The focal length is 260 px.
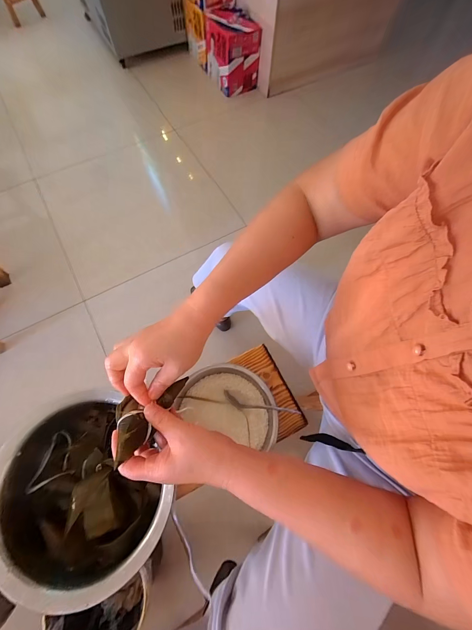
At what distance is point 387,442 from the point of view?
25.0cm

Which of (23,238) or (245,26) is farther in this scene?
(23,238)

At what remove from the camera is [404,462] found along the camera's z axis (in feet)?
0.726

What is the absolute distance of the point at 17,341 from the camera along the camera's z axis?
105.2cm

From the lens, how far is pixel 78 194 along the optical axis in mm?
1495

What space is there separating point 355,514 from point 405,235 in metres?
0.258

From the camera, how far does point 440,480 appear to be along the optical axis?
19.6 centimetres

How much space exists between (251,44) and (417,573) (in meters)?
2.099

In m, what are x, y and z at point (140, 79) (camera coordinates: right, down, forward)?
(-0.718, -1.771, 1.962)

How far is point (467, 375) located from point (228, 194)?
6.909 feet

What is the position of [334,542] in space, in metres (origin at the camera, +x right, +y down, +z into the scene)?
(0.090, 0.208, 0.238)

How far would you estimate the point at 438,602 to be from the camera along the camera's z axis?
20.6cm

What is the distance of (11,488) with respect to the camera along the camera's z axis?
40.0 cm

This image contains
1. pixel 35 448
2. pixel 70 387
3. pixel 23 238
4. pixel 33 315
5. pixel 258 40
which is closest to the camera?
pixel 35 448

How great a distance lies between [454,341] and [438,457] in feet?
0.302

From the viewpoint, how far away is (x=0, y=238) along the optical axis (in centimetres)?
162.2

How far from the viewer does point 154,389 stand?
303mm

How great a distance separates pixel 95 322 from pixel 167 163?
1.247 meters

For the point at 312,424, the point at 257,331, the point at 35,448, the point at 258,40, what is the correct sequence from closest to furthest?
the point at 35,448
the point at 312,424
the point at 257,331
the point at 258,40

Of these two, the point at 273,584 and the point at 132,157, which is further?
the point at 132,157

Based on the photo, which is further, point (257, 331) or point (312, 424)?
point (257, 331)

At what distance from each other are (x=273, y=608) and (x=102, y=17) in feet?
9.380

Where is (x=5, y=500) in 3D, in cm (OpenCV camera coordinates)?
(-34.3, 27.6, 38.9)
